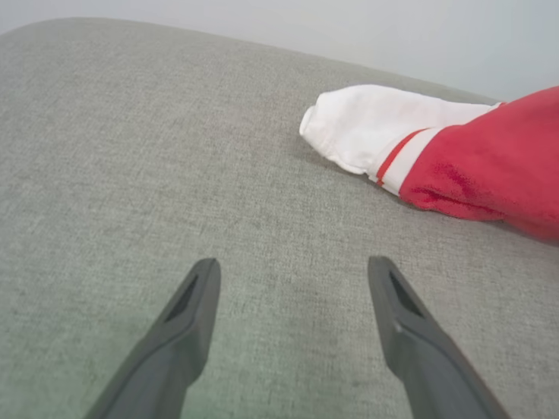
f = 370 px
How much depth separates the point at (285, 410) from the point at (254, 294)?
=> About 2.4 centimeters
Out of the point at (412, 109) and the point at (336, 259), which one is the farther away?
=> The point at (412, 109)
What is the direct line distance between the point at (285, 410) and the point at (1, 57)?
=> About 28.6 centimeters
Please compute the straight-line distance between the point at (110, 250) and the point at (412, 109).
=> About 15.7 centimeters
Distance, the point at (336, 259) to the point at (254, 294)?
=> About 3.9 centimeters
Depth reading at the point at (110, 250)?
=> About 14.9 centimeters
Distance of the point at (1, 57) from the lens?
=> About 25.3 centimeters
